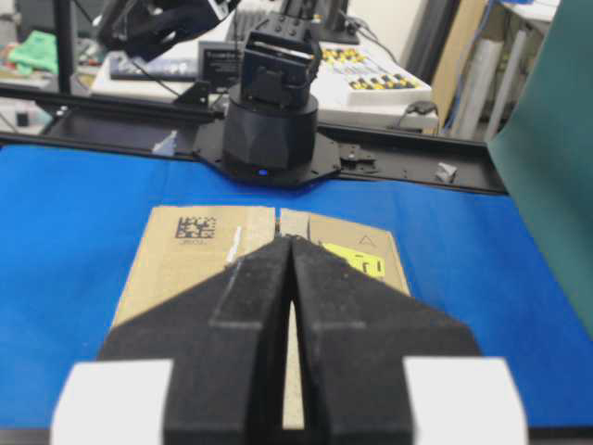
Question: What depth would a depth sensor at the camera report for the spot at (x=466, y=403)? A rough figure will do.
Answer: 8cm.

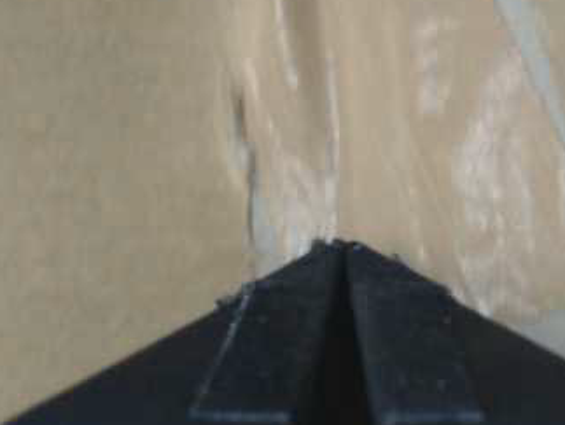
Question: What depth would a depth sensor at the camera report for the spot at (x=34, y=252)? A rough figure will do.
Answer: 17cm.

